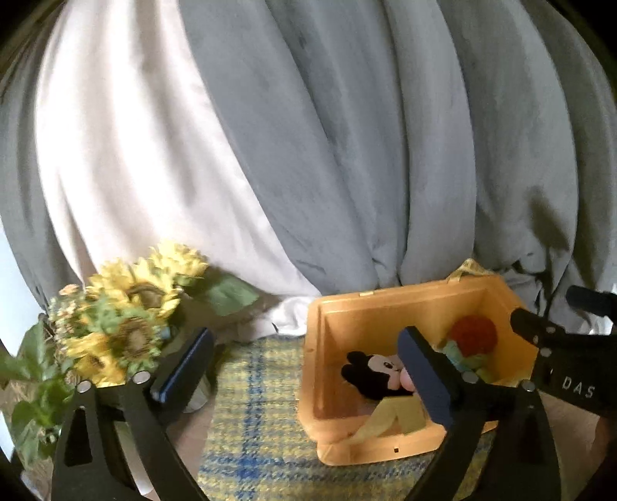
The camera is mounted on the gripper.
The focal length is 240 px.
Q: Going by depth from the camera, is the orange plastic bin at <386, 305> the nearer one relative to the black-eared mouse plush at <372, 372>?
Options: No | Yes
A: No
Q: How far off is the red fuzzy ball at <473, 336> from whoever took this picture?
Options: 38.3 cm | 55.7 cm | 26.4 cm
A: 26.4 cm
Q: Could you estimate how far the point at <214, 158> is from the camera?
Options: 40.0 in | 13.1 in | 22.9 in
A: 13.1 in
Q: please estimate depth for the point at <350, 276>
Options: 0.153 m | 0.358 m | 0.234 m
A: 0.358 m
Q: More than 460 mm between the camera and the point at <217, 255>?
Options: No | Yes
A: No
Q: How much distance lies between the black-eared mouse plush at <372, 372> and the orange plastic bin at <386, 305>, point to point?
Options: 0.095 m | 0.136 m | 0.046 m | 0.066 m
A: 0.095 m
